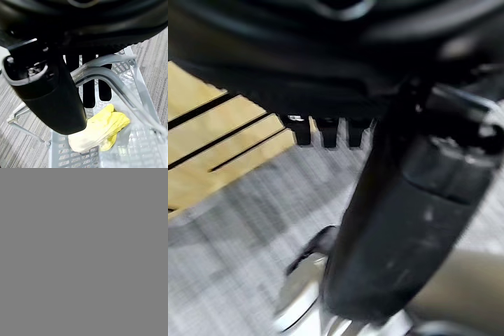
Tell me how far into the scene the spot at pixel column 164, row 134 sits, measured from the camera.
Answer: ~17.6 cm
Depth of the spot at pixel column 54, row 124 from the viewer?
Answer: ~7.4 cm
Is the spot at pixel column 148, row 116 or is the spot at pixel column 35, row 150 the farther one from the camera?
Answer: the spot at pixel column 35, row 150
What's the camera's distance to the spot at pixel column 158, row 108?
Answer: ~58.3 cm
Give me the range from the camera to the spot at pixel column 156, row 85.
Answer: ~64.2 cm
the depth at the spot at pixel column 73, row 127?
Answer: ~8.2 cm
